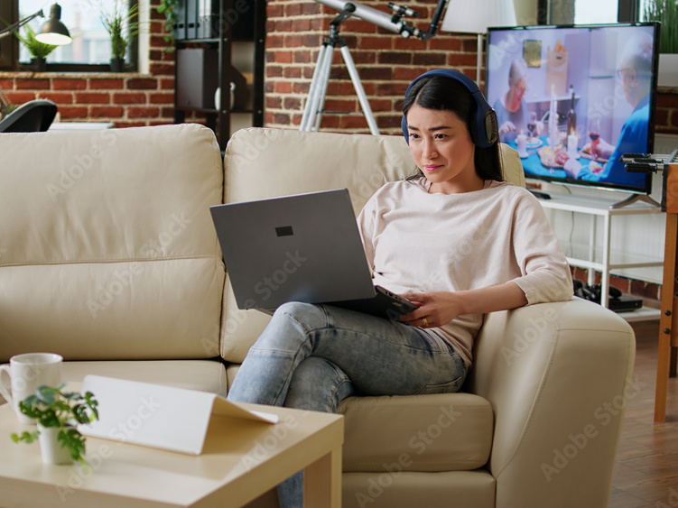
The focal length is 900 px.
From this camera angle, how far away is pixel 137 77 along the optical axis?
5.39 metres

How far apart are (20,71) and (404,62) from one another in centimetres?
234

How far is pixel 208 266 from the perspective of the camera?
82.6 inches

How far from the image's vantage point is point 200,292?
2073 mm

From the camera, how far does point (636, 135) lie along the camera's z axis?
3472mm

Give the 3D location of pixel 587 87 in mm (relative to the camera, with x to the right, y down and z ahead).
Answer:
(1015, -679, 3672)

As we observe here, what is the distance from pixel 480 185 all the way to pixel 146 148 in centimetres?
79

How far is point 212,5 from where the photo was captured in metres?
4.68

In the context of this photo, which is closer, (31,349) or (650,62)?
(31,349)

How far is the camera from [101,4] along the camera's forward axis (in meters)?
5.40

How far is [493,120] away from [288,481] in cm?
87

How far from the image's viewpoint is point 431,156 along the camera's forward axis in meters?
1.89

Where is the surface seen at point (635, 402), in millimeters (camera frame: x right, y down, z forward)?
(950, 478, 2881)

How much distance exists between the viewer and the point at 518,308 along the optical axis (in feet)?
5.67

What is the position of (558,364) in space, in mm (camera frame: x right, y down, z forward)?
(382, 192, 1564)

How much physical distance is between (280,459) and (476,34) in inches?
136

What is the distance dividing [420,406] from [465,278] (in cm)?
31

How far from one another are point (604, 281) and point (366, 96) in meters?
1.43

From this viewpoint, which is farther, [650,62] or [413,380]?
[650,62]

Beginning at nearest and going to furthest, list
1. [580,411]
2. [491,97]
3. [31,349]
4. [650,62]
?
[580,411] < [31,349] < [650,62] < [491,97]

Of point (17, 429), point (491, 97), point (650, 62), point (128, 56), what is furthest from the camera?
point (128, 56)

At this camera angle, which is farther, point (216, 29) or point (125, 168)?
point (216, 29)

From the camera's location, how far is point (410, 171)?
2153 mm
